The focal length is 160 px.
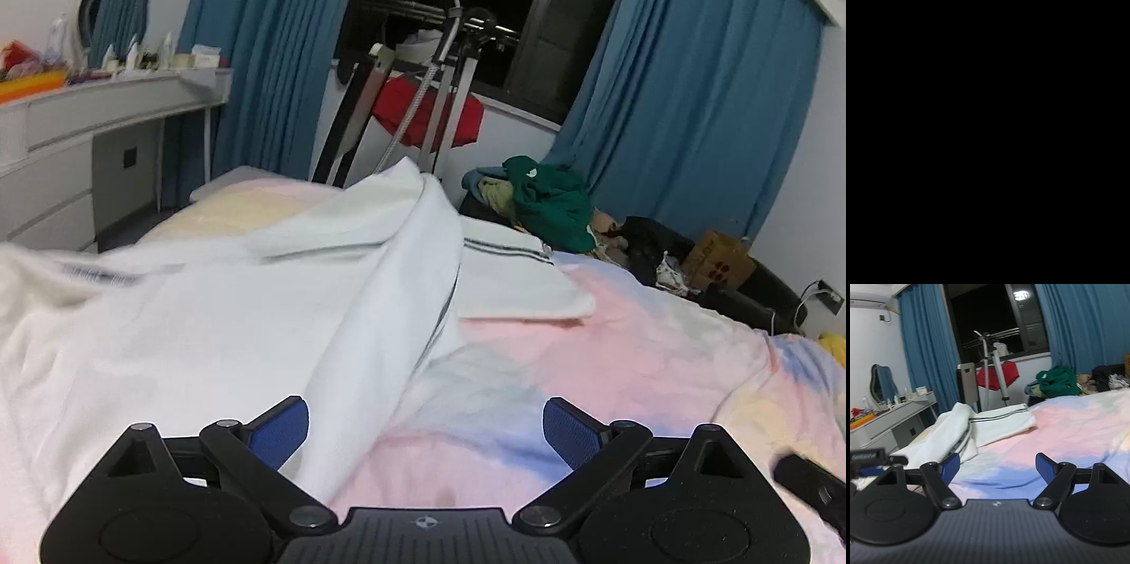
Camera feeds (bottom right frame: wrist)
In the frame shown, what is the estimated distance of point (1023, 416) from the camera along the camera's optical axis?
618 millimetres

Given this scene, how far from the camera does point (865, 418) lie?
1191 mm

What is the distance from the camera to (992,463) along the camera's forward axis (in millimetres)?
428

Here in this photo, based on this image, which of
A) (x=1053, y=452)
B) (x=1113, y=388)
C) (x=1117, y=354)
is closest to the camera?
(x=1053, y=452)

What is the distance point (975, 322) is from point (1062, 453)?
232.2 cm

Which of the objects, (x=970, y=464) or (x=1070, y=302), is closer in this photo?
(x=970, y=464)

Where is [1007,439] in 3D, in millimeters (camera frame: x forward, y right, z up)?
(517, 56, -50)

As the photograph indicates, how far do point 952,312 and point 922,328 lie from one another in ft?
1.69

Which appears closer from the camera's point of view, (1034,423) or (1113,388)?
(1034,423)

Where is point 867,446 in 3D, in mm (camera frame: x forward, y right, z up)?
(1097, -1084, -207)

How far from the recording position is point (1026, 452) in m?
0.43

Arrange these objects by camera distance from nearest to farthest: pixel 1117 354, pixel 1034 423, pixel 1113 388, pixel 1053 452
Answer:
pixel 1053 452, pixel 1034 423, pixel 1113 388, pixel 1117 354

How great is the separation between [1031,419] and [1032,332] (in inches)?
65.69

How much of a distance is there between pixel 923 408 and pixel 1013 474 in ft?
5.95

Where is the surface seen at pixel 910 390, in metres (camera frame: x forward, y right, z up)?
(2.269, -1.265, 0.513)

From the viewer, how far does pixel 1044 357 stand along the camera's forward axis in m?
1.65

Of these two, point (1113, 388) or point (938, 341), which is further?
point (938, 341)

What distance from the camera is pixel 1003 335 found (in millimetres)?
2061

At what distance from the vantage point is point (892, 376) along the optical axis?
1.93m

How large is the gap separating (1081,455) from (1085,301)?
182.5 centimetres

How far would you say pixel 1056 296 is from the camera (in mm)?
1214

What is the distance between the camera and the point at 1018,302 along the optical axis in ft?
5.24

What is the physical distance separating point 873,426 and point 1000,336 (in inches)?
79.24
